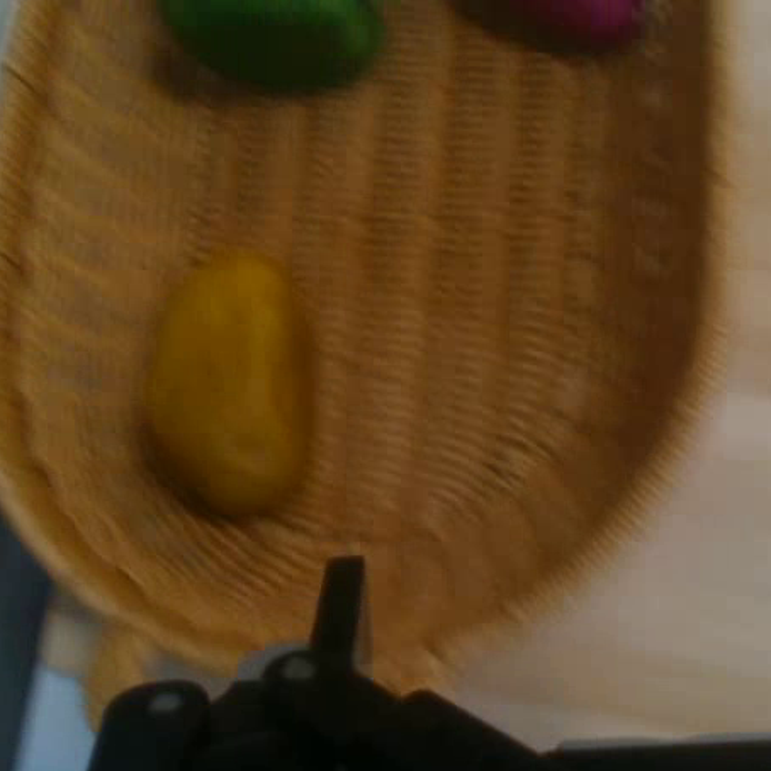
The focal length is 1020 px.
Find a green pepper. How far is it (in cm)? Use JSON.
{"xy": [274, 34], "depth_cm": 40.2}
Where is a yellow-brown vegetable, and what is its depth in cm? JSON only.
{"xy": [230, 382], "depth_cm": 37.4}
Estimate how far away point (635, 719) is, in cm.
35.8
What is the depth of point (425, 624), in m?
0.342
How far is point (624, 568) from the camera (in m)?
0.370
